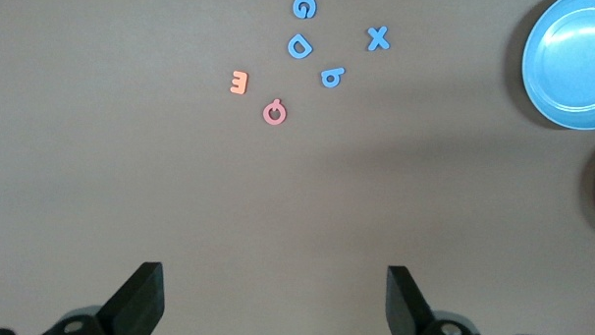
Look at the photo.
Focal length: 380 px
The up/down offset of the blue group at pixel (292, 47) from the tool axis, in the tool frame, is 161mm up.
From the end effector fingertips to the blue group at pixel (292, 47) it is 432mm.
